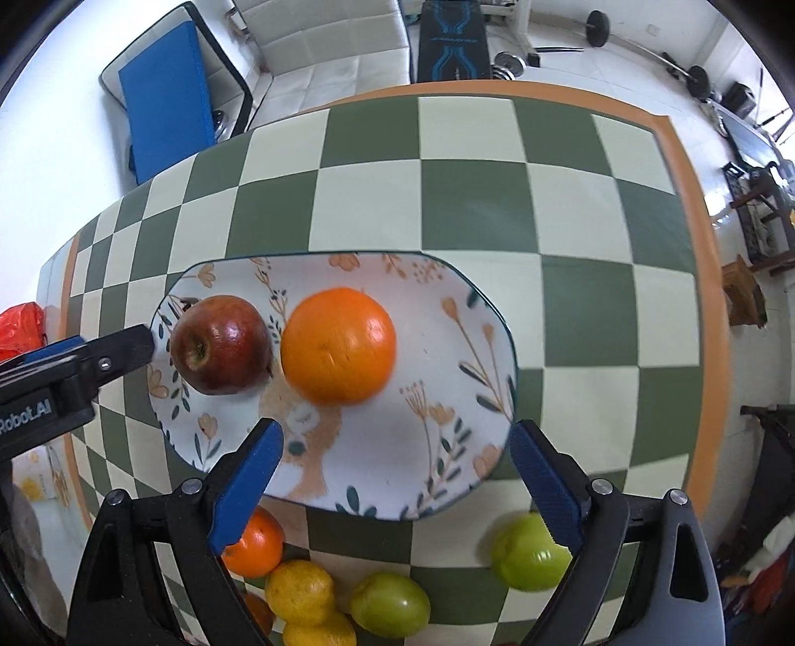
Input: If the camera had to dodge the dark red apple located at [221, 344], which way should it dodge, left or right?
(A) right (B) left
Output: A
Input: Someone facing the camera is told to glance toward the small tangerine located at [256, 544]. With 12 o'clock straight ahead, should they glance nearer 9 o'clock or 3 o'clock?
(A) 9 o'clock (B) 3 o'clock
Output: B
